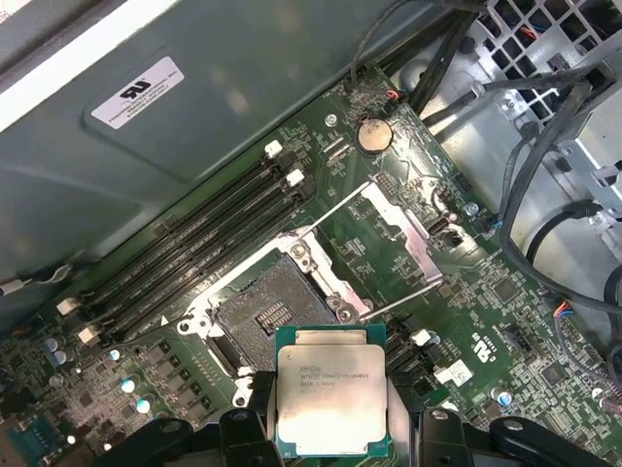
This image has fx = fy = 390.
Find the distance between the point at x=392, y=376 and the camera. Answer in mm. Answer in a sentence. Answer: It's roughly 144 mm from the lens.
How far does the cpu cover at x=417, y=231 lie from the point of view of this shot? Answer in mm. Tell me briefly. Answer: 233 mm from the camera.
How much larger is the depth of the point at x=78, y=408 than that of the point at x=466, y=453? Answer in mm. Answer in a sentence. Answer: It's 139 mm deeper.
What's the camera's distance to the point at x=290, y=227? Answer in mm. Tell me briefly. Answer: About 234 mm.
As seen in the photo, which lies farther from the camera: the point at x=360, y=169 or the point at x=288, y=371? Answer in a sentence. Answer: The point at x=360, y=169, it's more distant.
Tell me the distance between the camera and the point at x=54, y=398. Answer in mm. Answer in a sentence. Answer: That's 231 mm.
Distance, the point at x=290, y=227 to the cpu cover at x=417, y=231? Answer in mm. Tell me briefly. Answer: Roughly 77 mm.
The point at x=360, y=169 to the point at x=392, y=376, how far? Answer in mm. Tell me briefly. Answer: Somewhere around 130 mm.
